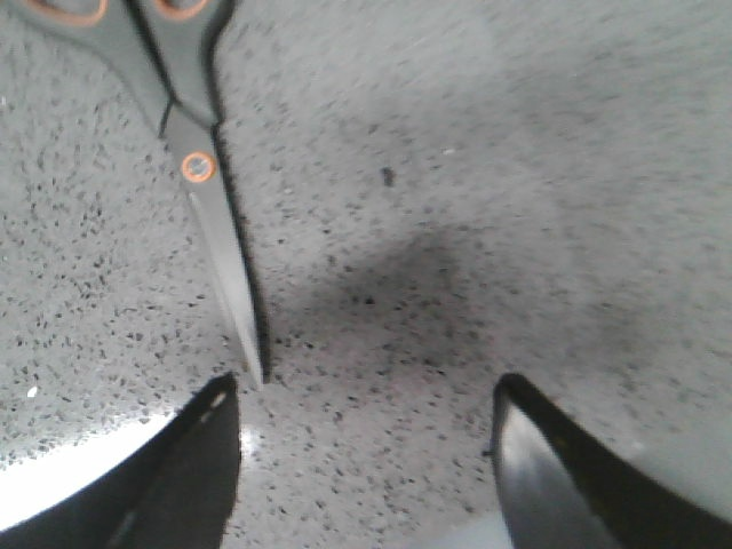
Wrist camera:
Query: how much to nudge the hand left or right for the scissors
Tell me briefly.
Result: 7.7 centimetres to the left.
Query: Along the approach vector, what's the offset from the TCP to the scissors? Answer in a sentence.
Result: That'd be 12.3 centimetres.
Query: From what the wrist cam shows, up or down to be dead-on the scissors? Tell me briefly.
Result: Up, in the camera frame.
